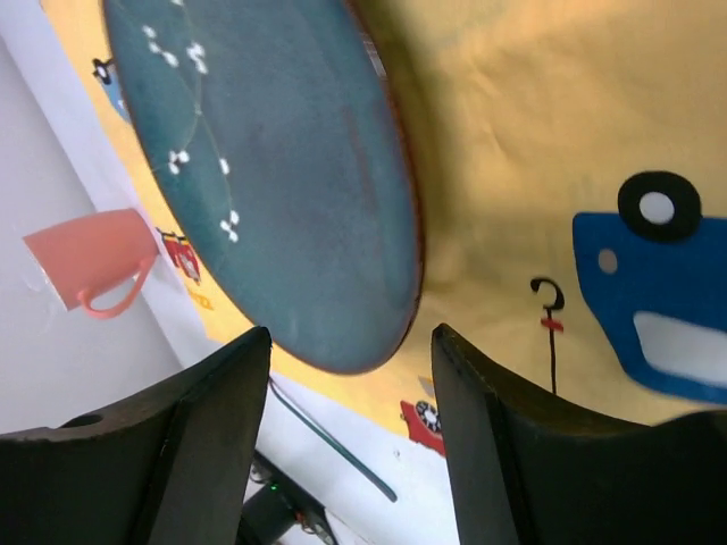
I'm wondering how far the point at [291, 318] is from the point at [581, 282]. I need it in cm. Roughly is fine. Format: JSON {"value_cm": 16}
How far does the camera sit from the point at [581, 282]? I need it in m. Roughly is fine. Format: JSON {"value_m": 0.13}
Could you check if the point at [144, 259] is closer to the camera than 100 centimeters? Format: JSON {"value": true}
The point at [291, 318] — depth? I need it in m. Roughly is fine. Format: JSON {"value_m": 0.25}
